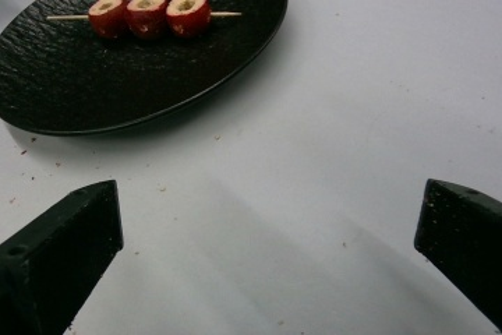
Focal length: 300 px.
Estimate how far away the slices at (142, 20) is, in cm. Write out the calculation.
Physical span ≈ 2.6 cm
Opposite edges: (126, 20), (165, 20)
Span in the image = 165 - 126 = 39 px
Depth = focal length * physical span / span in the image = 300 * 2.6 / 39 = 20.0 cm
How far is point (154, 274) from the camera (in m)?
0.125
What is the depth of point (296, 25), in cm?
20.6
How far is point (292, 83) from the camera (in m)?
0.176
